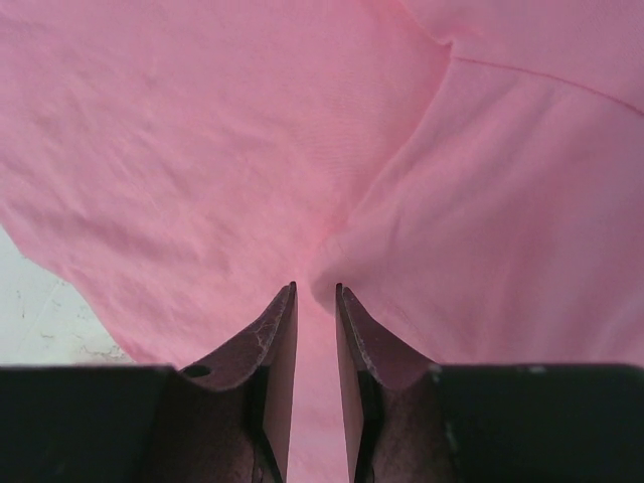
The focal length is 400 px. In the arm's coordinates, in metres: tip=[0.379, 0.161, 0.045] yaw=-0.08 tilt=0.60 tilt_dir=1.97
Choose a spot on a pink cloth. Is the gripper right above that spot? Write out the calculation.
Pink cloth: at (433, 155)
Where the gripper would land: (335, 268)
Gap right in the image: about 0.037 m
Gap up in the image: about 0.051 m
Image right, in the arm's axes = (cos(yaw), sin(yaw)) = (cos(-0.08), sin(-0.08)) = (0.997, -0.080)
Image up, in the arm's axes = (-sin(yaw), cos(yaw)) = (0.080, 0.997)
Move = gap right * image right + gap up * image up = 0.037 * (0.997, -0.080) + 0.051 * (0.080, 0.997) = (0.041, 0.048) m
Target = tip + move = (0.379, 0.161) + (0.041, 0.048) = (0.420, 0.209) m
Length of the move = sqrt(0.041^2 + 0.048^2) = 0.063 m
Lined up (within 0.02 m)? 0.063 >= 0.02, so no
